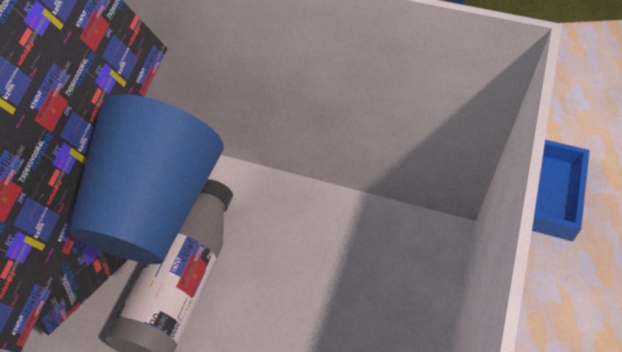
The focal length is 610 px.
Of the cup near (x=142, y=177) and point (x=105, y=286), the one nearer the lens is the cup near (x=142, y=177).
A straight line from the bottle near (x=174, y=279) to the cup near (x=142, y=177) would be 14.5 centimetres long.
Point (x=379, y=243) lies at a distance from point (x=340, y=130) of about 10.3 centimetres.
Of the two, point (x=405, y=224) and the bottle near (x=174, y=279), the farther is point (x=405, y=224).
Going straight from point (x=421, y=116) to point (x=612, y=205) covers 21.7 centimetres.
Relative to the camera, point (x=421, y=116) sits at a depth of 44.2 centimetres.
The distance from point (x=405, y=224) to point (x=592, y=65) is 27.9 centimetres.
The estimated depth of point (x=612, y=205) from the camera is 53.5 centimetres.
